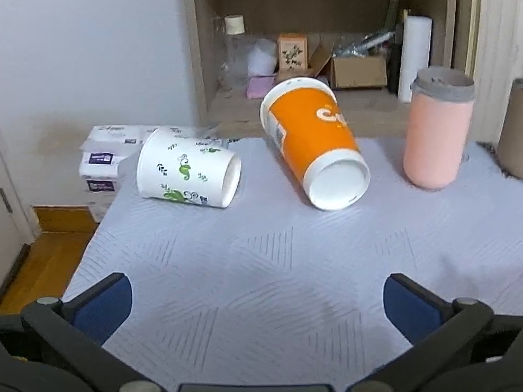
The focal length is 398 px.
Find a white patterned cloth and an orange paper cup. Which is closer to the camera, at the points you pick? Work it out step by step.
White patterned cloth: at (275, 260), depth ~ 31.4 cm
Orange paper cup: at (314, 141), depth ~ 35.3 cm
Comparison: 31.4 < 35.3
Answer: white patterned cloth
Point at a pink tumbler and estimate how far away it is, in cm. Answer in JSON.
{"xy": [437, 128], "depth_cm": 34.2}
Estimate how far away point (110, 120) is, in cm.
119.6
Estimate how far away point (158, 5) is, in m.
0.984
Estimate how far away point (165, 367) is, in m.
0.232
